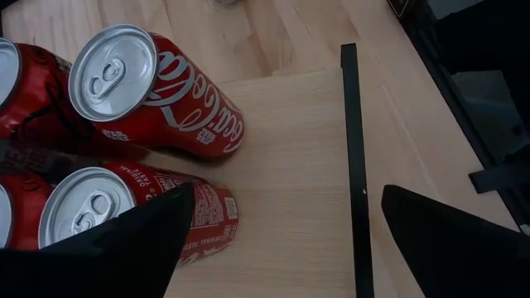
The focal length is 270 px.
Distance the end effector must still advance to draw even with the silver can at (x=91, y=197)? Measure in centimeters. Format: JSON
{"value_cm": 0.9}
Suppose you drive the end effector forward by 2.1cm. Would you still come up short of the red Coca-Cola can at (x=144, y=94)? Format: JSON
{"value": true}
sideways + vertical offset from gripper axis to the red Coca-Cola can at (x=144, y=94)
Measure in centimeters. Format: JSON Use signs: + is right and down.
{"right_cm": -6.8, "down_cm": -3.7}
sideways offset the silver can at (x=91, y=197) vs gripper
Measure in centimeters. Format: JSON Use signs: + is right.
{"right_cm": -8.9}
